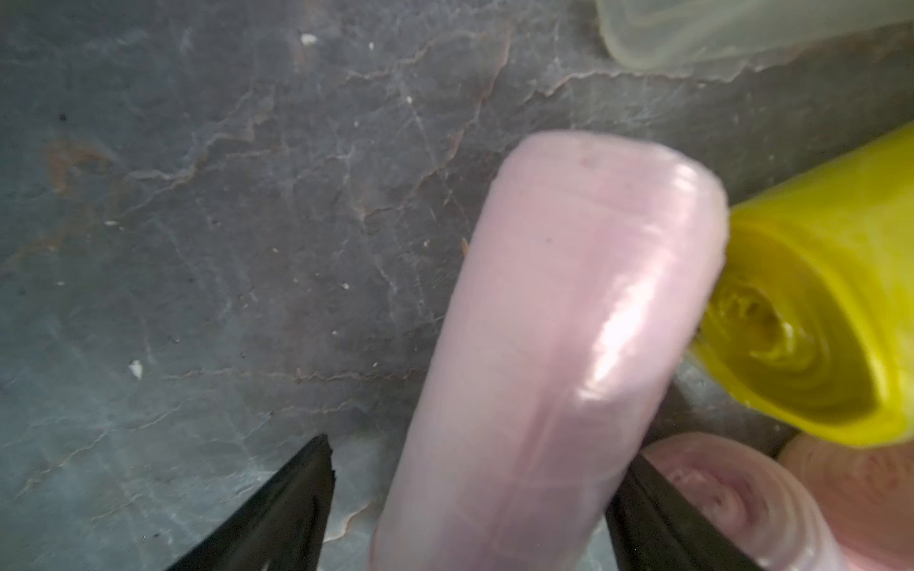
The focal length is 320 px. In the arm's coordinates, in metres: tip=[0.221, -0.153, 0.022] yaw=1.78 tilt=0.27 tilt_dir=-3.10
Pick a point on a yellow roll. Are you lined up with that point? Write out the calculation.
Yellow roll: at (804, 339)
Where the gripper would land: (460, 429)
Offset right in the picture ≈ 0.069 m
Offset up in the picture ≈ 0.043 m
Picture right, in the arm's axes = (cos(yaw), sin(yaw)) = (cos(1.78), sin(1.78)) = (-0.208, 0.978)
Picture up, in the arm's axes = (-sin(yaw), cos(yaw)) = (-0.978, -0.208)
Move = offset right × picture right + offset up × picture up = 0.069 × (-0.208, 0.978) + 0.043 × (-0.978, -0.208) = (-0.056, 0.059) m
Goal = tip + move = (0.221, -0.153) + (-0.056, 0.059) = (0.165, -0.094) m
Length of the move = √((-0.056)² + 0.059²) = 0.081 m
Lined up (within 0.02 m)? 0.081 ≥ 0.02, so no
